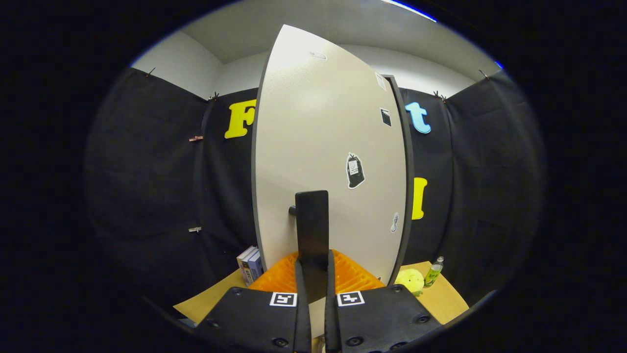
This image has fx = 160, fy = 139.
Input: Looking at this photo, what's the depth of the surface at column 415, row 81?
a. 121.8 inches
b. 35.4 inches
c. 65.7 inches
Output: b
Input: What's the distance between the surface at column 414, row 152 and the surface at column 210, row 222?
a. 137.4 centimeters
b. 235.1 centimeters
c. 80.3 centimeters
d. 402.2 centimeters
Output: a
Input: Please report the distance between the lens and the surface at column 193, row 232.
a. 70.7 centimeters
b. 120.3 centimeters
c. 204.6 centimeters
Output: a
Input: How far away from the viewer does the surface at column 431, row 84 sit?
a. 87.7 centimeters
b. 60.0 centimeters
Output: a
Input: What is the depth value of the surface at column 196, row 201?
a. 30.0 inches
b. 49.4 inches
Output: a
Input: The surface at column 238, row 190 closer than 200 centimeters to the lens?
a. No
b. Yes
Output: b
